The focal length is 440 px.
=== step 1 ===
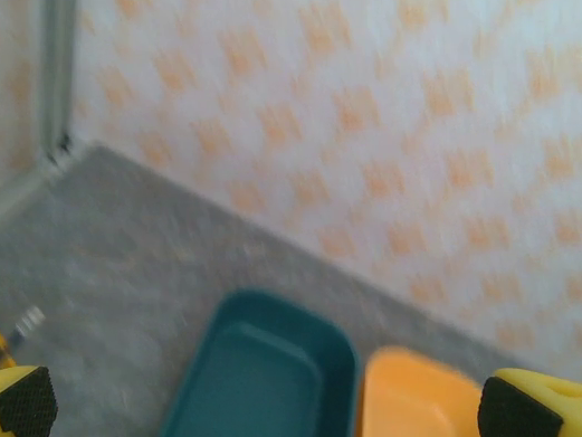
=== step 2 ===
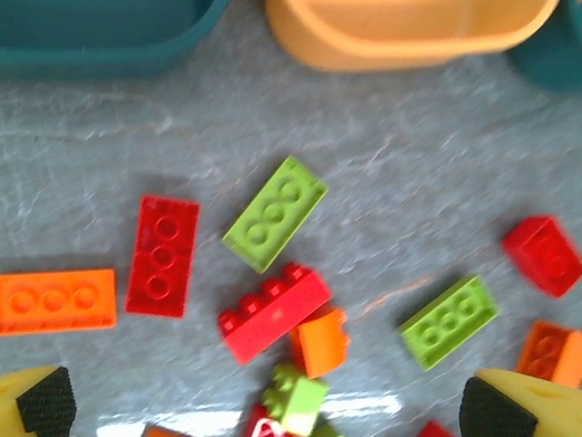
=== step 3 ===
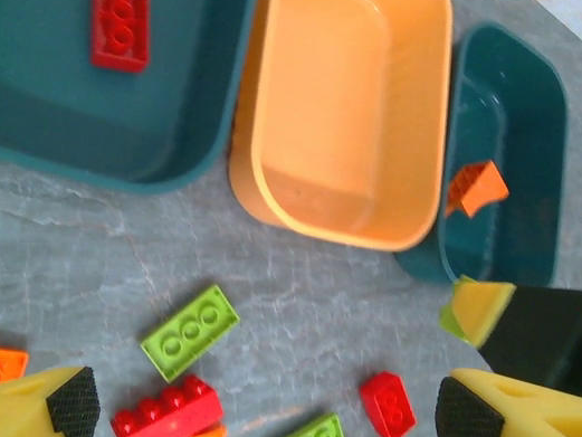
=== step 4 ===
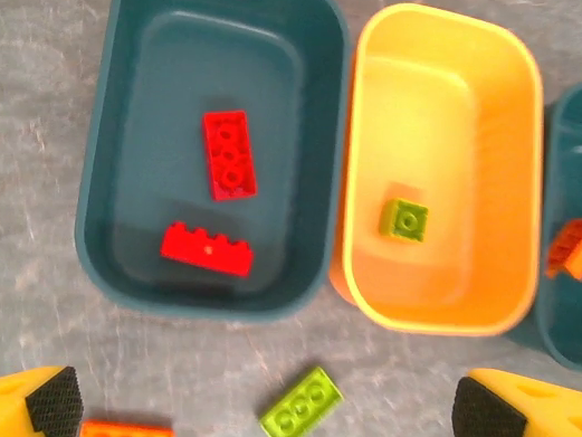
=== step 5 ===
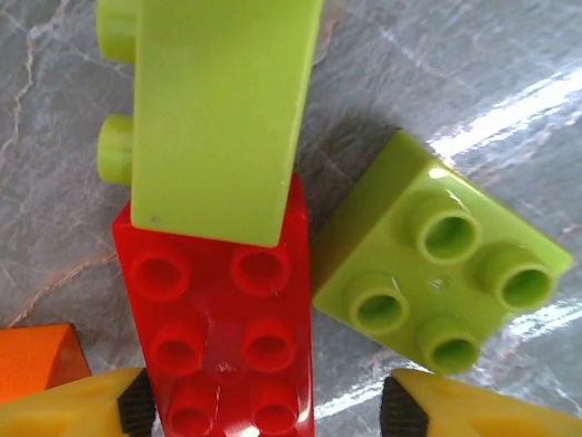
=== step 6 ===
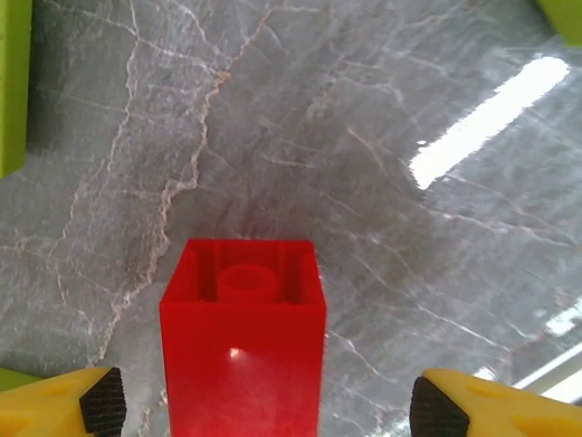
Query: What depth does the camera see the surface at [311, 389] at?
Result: 8.8 cm
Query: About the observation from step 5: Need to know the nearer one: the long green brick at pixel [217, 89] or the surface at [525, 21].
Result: The long green brick at pixel [217, 89]
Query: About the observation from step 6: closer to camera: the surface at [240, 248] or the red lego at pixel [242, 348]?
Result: The red lego at pixel [242, 348]
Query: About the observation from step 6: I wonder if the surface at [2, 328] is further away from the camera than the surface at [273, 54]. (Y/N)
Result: Y
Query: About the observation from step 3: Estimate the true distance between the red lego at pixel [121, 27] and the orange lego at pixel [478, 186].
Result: 33.4 cm
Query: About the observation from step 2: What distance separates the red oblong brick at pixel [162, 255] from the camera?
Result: 23.3 cm
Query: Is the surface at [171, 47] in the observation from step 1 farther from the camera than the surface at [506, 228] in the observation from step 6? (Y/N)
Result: Y
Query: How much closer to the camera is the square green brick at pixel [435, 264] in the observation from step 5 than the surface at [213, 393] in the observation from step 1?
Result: 36.7 cm
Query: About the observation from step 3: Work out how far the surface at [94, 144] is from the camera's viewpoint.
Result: 27.2 cm
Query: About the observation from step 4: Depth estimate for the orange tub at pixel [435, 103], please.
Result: 41.2 cm
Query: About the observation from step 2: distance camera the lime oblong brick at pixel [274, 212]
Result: 26.2 cm
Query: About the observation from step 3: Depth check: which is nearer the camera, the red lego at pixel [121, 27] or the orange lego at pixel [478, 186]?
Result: The red lego
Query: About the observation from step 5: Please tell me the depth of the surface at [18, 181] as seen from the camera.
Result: 8.4 cm
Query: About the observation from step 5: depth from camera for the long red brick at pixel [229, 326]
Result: 7.6 cm
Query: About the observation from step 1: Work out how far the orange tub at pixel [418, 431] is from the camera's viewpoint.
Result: 50.7 cm
